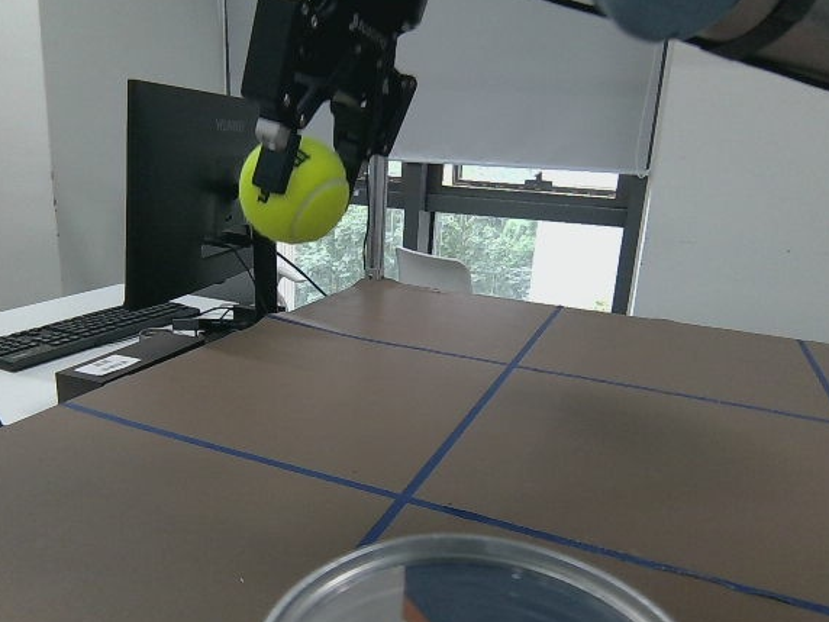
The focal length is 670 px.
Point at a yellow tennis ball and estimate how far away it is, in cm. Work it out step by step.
Position in the image: (302, 215)
Opposite edges: (241, 203), (346, 179)
Size in the image = √((346 − 241)² + (203 − 179)²) = 108 px
True size ≈ 7.2 cm
Depth = focal length × true size / size in the image = 670 × 7.2 / 108 = 44.7 cm
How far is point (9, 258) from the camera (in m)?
2.201
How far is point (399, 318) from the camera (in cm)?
111.9
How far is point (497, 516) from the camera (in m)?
0.551
